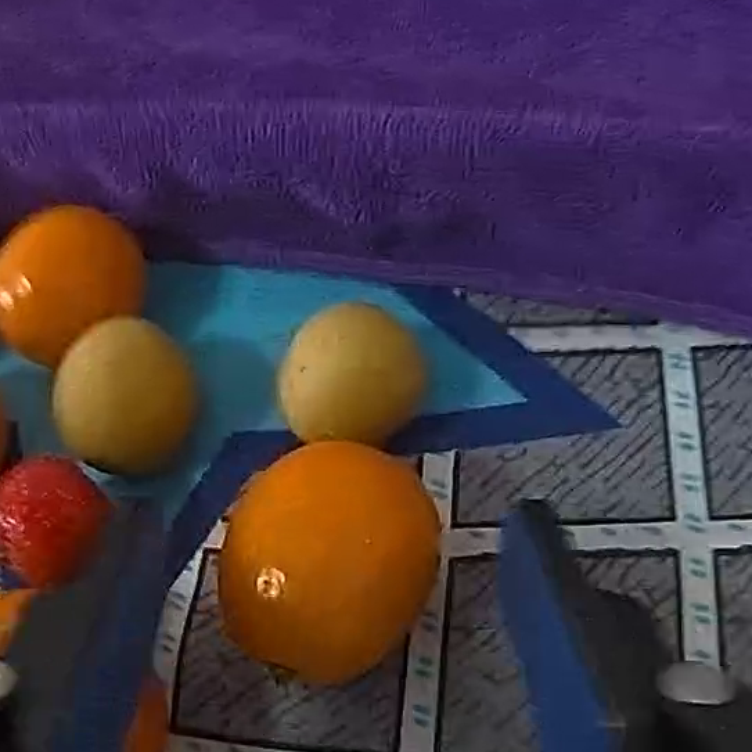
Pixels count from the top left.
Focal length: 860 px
(1) A person stands in front of the camera, facing it. Which of their hands, left or right, is nearer to the purple towel seen at (715, 49)?
Solution: left
(2) Moving the purple towel seen at (715, 49) away from the photo's centre by pushing: which side is the pusher on, right or left?
Solution: left
